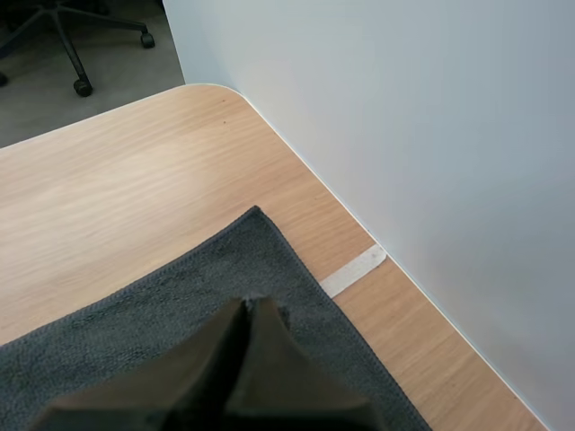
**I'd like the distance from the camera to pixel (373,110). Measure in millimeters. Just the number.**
163

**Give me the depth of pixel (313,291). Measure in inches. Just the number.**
7.7

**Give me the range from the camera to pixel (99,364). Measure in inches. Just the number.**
6.8

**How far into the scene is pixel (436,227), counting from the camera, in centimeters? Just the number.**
16.6

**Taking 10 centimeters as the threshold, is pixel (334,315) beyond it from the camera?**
Yes

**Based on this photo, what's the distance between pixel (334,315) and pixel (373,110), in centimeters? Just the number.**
10.8

